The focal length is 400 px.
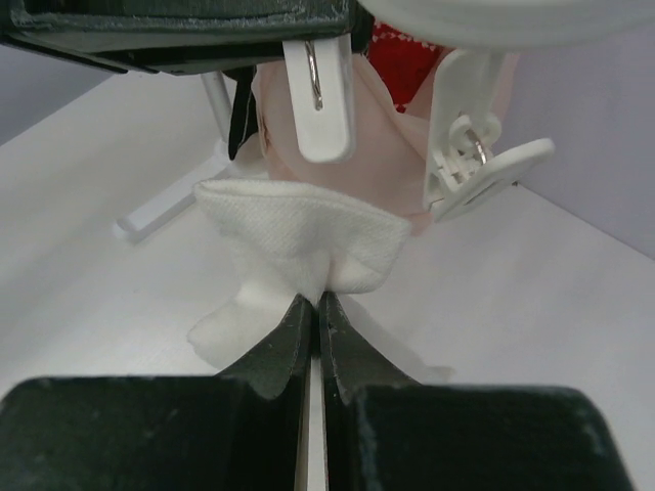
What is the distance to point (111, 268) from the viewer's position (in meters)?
0.488

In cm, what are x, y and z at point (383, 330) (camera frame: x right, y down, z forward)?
(6.1, 9.0, 43.8)

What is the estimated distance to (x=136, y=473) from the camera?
0.096 feet

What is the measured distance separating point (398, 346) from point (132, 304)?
0.307 metres

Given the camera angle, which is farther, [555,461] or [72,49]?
[72,49]

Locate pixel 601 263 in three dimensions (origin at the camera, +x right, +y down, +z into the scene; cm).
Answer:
(32.4, 1.7, 46.9)

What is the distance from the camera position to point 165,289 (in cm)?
47.1

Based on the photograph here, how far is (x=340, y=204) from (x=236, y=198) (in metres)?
0.034

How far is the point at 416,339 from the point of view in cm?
43.3

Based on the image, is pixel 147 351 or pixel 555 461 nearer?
pixel 555 461

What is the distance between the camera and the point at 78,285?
0.478 meters

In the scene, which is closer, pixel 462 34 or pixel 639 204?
pixel 462 34

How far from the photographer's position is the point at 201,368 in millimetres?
425

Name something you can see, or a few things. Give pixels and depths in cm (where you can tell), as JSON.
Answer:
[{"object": "pale pink sock", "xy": [384, 153]}, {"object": "white sock", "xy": [302, 240], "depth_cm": 13.1}, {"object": "red sock", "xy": [404, 56]}]

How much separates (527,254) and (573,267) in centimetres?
5.3

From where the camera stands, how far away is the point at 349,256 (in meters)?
0.142

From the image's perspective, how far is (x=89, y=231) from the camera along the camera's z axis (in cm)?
51.4

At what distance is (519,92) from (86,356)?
0.564 m
